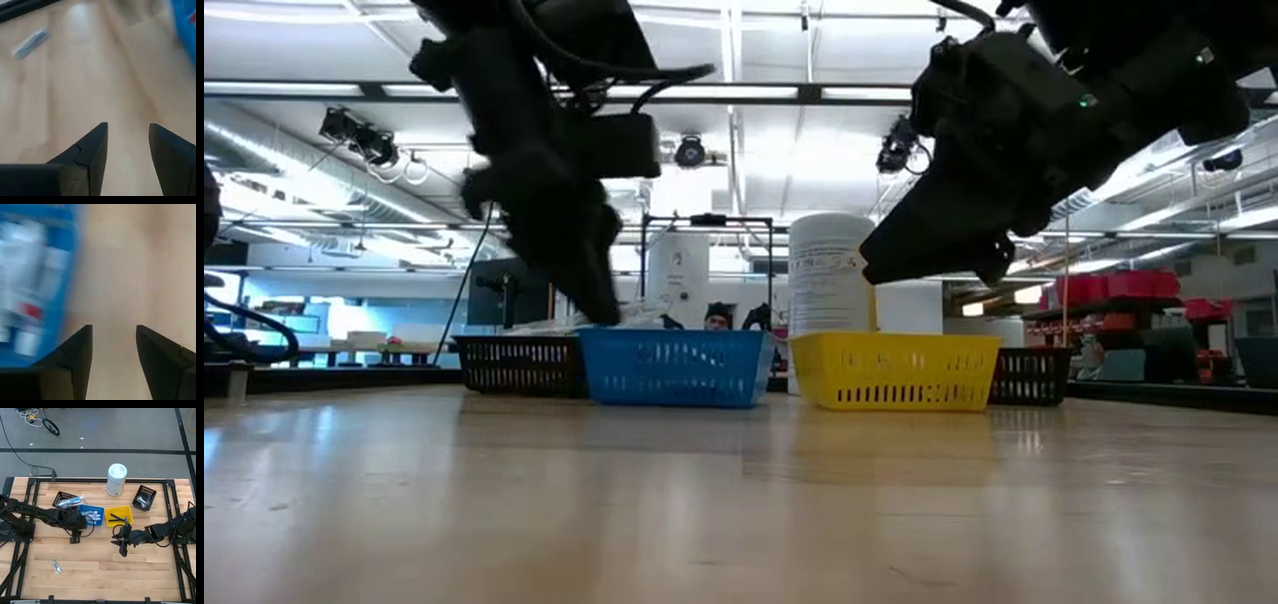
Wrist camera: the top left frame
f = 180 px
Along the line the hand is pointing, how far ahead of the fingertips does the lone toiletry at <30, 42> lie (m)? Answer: around 0.283m
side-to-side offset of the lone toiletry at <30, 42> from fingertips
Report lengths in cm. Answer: 18.4cm to the left
